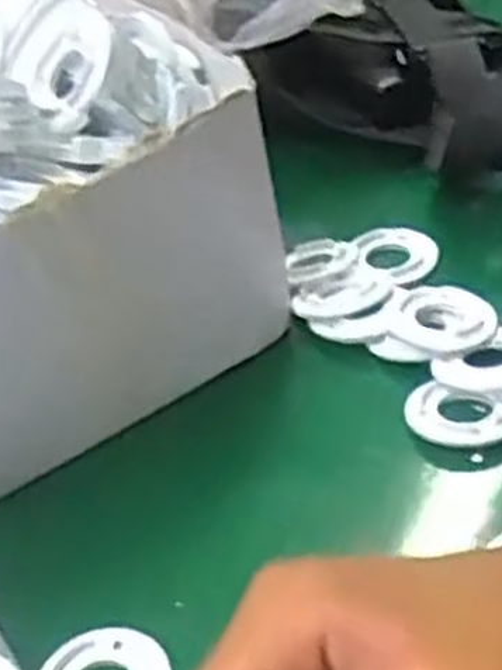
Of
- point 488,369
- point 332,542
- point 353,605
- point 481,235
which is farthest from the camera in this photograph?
point 481,235

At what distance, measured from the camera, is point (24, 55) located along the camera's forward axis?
0.425 meters

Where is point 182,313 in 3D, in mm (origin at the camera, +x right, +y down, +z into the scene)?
(-28, -9, 428)

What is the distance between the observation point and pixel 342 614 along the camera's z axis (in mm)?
218

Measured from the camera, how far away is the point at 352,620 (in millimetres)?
217

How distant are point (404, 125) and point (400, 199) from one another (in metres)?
0.039

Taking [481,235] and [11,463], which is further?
[481,235]

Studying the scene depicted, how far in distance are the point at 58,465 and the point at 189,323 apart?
3.10 inches

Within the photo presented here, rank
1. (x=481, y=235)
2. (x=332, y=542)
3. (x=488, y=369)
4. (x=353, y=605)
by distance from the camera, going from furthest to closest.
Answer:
(x=481, y=235) → (x=488, y=369) → (x=332, y=542) → (x=353, y=605)

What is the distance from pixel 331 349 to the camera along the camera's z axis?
0.441 m

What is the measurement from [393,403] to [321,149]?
205 millimetres

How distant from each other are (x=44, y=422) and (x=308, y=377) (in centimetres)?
11.1

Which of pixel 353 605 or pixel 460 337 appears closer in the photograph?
pixel 353 605

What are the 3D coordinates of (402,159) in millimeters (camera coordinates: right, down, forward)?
(79, -91, 546)

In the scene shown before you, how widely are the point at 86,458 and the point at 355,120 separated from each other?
0.263 meters

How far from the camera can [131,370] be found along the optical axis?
16.24 inches

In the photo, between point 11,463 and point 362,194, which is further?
point 362,194

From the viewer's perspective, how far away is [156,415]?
42.5 centimetres

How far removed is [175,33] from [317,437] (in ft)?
0.586

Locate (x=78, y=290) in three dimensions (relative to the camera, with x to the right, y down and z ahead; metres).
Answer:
(-0.062, -0.016, 0.372)

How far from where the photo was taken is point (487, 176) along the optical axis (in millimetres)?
530

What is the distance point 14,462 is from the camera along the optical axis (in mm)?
396

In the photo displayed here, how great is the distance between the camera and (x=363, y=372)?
0.428m
